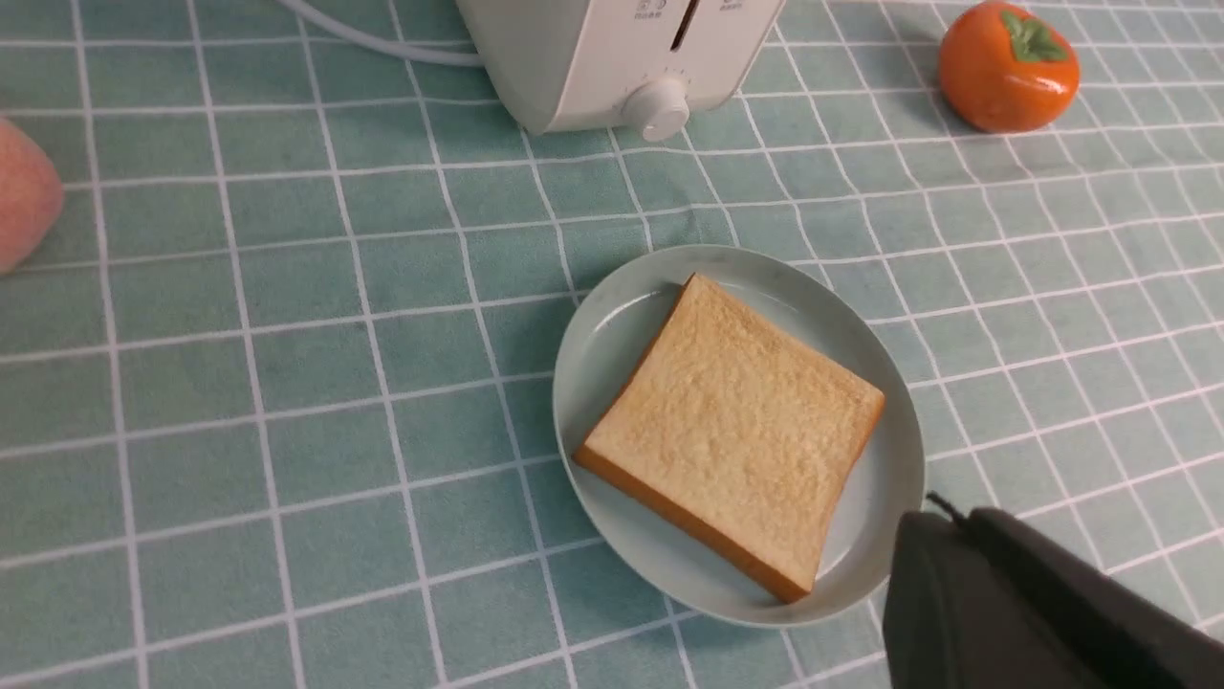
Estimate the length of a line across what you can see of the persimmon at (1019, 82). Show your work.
Actual size ≈ 8.6 cm
Endpoints: (948, 31), (1062, 112)
Size in pixels = √((1062 - 948)² + (112 - 31)²) = 140 px
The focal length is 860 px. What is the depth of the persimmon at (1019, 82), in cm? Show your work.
Distance = focal length · actual size / size in pixels = 860 · 8.6 / 140 = 52.8 cm
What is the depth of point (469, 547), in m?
0.340
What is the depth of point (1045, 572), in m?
0.097
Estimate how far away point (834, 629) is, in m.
0.377
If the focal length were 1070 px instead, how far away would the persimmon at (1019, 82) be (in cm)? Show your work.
Distance = focal length · actual size / size in pixels = 1070 · 8.6 / 140 = 65.7 cm
